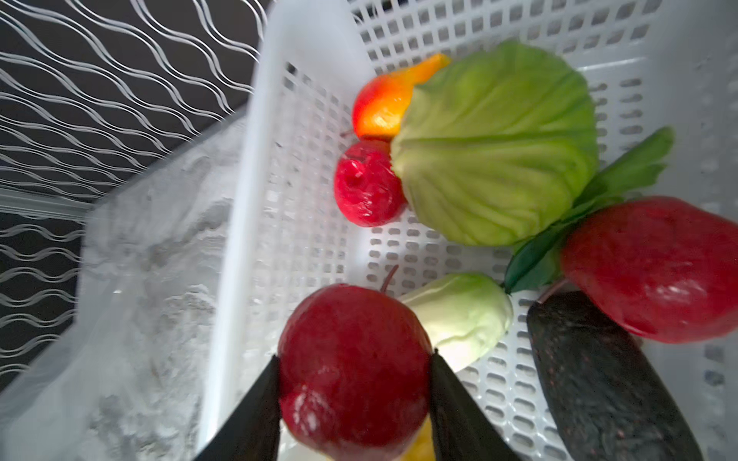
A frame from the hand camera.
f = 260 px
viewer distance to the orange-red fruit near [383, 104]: 18 centimeters.
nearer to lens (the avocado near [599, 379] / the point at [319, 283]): The avocado near [599, 379].
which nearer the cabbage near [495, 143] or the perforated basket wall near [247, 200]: The cabbage.
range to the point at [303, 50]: 18 centimeters.
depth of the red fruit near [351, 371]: 8 centimeters.
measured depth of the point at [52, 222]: 56 centimeters.
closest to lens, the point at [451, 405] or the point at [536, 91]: The point at [451, 405].
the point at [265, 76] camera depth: 17 centimeters.
